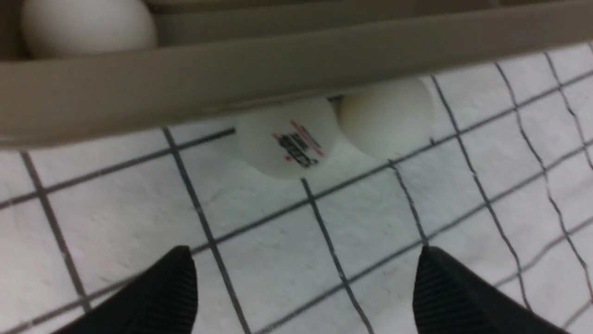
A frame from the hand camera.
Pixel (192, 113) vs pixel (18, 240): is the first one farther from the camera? No
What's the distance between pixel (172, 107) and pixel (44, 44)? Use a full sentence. Pixel (172, 107) and pixel (44, 44) sit about 2.9 inches from each other.
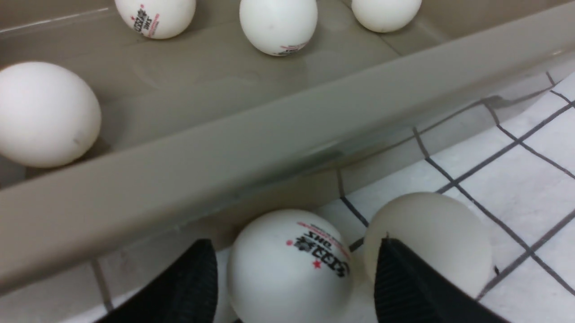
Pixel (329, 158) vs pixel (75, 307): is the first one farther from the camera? No
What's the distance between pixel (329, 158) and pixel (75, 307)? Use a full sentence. Pixel (329, 158) and pixel (75, 307) sit about 3.6 inches from each other.
